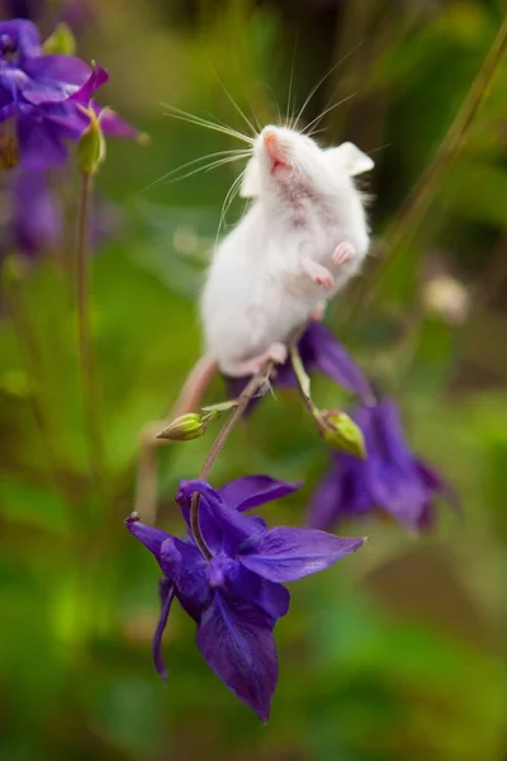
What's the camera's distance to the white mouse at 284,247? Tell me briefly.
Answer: 0.29 m.
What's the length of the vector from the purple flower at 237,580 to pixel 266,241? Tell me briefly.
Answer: 0.08 m
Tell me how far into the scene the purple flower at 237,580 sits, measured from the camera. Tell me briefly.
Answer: I'd say 0.26 m.
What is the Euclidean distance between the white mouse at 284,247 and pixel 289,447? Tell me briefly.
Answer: Best guess: 0.08 m.
